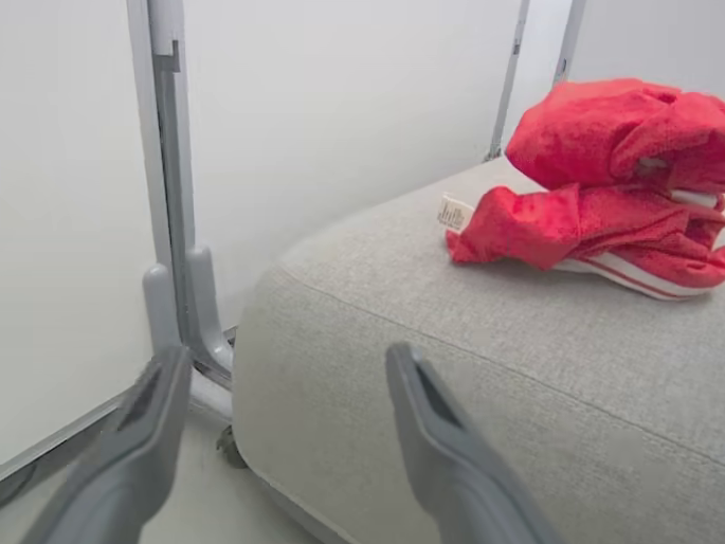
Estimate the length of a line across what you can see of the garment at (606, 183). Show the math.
Actual span ≈ 13.4 cm
Edges: (591, 271), (625, 80)
Span in pixels = √((625 - 591)² + (271 - 80)²) = 194 px
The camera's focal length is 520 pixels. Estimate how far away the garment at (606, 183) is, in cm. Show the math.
Distance = focal length · actual span / span in pixels = 520 · 13.4 / 194 = 35.9 cm
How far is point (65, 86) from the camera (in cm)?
51.4
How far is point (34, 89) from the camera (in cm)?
49.2
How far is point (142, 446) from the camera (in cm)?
8.1
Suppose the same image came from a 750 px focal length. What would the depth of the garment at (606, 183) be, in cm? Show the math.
Distance = focal length · actual span / span in pixels = 750 · 13.4 / 194 = 51.8 cm
